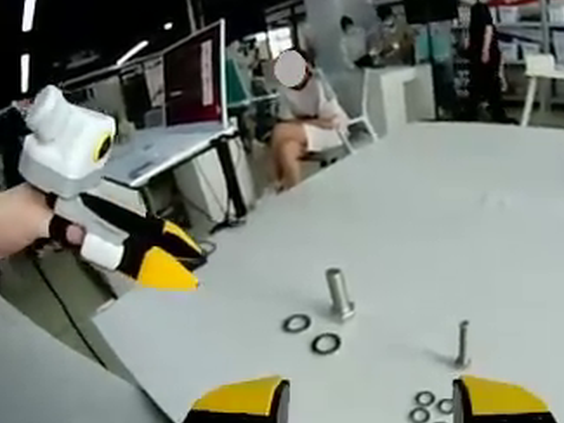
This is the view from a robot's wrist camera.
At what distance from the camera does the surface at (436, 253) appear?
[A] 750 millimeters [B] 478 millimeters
B

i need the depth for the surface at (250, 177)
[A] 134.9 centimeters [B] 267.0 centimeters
B

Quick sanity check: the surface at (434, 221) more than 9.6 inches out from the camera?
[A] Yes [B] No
A

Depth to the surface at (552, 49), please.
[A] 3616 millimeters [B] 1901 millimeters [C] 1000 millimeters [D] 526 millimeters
A

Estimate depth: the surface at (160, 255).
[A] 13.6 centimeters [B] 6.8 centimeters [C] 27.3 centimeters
C

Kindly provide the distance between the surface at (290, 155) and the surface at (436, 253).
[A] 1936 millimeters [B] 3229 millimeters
A

